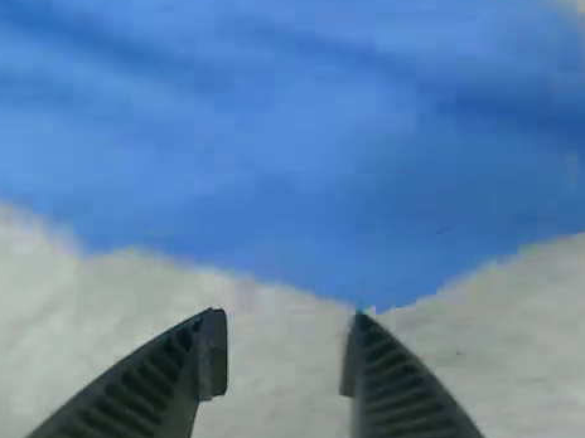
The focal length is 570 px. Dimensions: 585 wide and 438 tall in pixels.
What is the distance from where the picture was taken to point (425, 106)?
227 mm

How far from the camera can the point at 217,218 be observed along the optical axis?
0.753ft

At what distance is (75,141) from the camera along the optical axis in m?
0.213

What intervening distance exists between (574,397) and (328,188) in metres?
0.159

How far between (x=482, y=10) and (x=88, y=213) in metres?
0.167

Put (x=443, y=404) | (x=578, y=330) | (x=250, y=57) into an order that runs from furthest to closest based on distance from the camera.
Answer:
(x=578, y=330) → (x=250, y=57) → (x=443, y=404)

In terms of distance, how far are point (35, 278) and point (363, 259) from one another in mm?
135

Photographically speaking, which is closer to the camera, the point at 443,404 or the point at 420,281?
the point at 443,404

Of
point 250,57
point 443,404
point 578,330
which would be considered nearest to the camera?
point 443,404

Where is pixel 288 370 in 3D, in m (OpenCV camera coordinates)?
(-0.002, 0.067, 0.254)

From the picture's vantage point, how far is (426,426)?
94mm

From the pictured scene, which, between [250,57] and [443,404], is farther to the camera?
[250,57]

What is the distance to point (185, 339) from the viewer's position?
121 mm

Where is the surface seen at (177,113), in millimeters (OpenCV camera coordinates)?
(-44, -40, 215)

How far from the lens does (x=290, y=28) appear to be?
0.211 meters

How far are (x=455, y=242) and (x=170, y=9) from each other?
146 mm

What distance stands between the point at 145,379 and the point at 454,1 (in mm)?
178

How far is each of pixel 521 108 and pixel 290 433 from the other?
17.1 cm

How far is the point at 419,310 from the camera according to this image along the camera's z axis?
0.254m

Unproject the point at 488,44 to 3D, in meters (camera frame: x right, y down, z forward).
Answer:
(0.073, -0.065, 0.222)

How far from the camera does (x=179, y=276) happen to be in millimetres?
234

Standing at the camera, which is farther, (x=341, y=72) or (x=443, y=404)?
(x=341, y=72)

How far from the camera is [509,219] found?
9.69 inches
